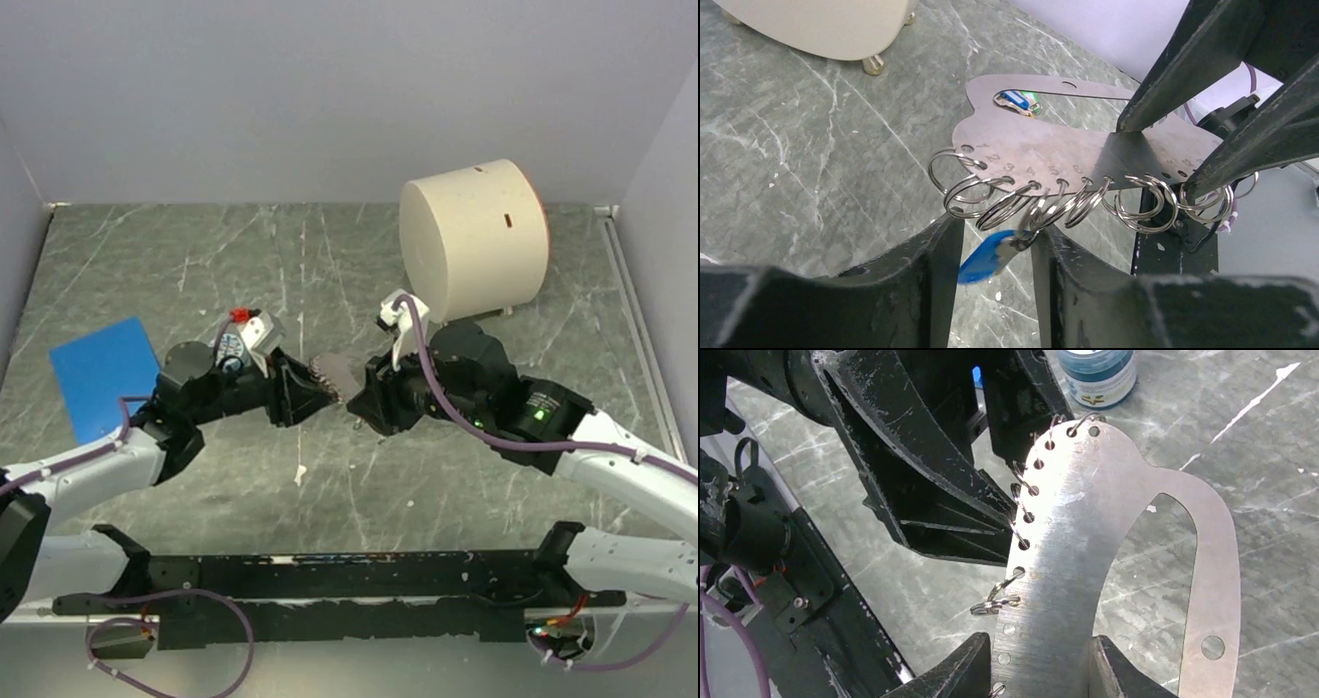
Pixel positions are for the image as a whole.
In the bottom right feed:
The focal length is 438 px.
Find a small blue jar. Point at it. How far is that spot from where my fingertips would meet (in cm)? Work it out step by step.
Where the fingertips would meet: at (1042, 643), depth ~ 14.9 cm
Small blue jar: at (1100, 373), depth ~ 35.8 cm
Ahead = object depth - fingertip depth = 35.8 - 14.9 = 20.9 cm
Right of the fingertips ~ 3.9 cm
Down from the fingertips ~ -19.5 cm
Distance = sqrt(ahead**2 + right**2 + down**2) = sqrt(20.9**2 + 3.9**2 + (-19.5)**2) = 28.8 cm
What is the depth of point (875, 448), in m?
0.157
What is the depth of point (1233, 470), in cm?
36.3
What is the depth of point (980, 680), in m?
0.123
